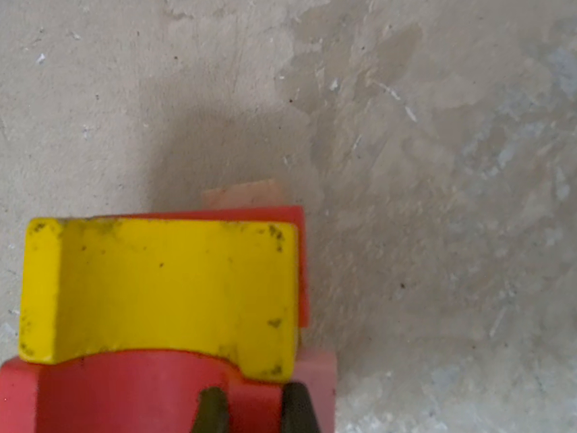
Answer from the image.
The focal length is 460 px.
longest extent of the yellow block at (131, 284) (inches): 2.3
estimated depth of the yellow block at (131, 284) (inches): 4.0
